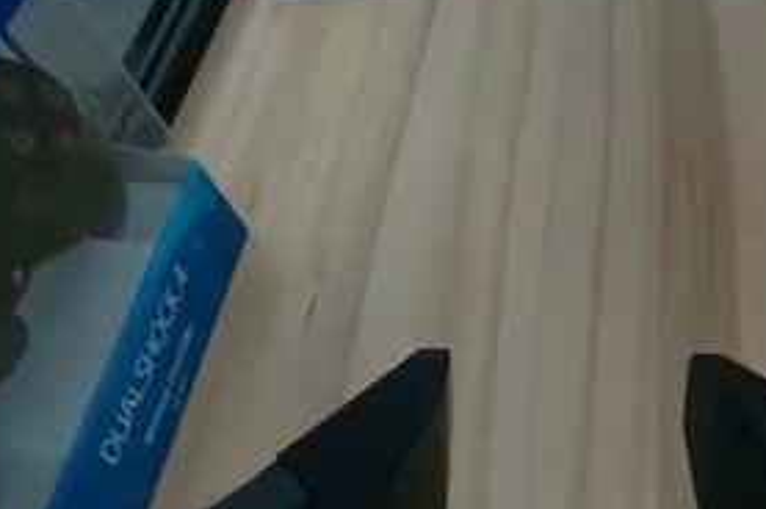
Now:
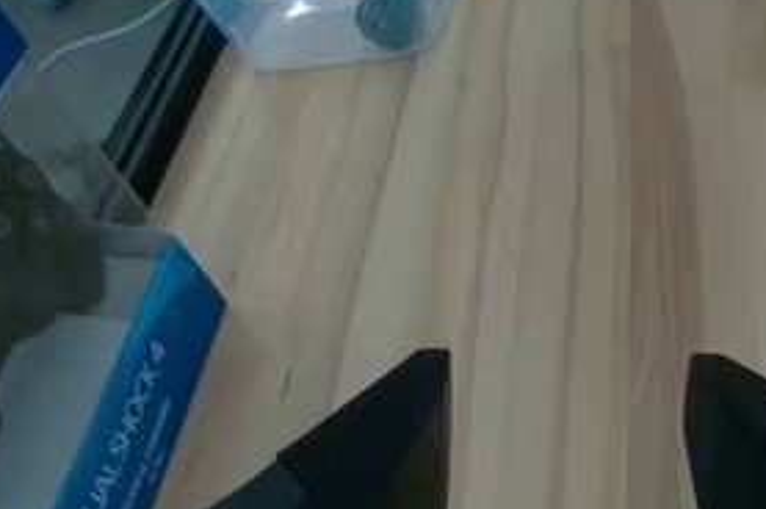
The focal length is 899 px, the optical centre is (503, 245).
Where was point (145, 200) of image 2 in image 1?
[166, 121]
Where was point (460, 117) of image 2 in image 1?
[485, 49]
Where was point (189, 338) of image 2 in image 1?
[211, 264]
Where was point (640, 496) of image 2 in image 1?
[672, 426]
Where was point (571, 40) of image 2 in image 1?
out of view
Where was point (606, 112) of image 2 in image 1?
[636, 44]
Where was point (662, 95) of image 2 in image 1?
[693, 28]
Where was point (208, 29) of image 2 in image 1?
out of view
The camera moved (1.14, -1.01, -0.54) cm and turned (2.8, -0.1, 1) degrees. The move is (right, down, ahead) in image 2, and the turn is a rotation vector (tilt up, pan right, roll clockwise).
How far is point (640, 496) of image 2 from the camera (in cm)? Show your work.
Same point in image 1: (672, 426)
Lens distortion: small
Corrected for the turn = (672, 426) rotated by (-2.8, 0.1, -1) degrees = (679, 469)
Disparity in x = 679 - 640 = 39 px
Pixels from centre = 679 - 503 = 176 px
Depth = (focal length × move right - pixels from centre × move ahead) / disparity = (899 × 1.14 - 176 × (-0.54)) / 39 = (1024.86 - (-95.04)) / 39 = 1119.9 / 39 = 28.7 cm
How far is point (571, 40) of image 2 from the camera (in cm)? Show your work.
Same point in image 1: out of view, so can't triangulate
Depth ≈ 45.7 cm
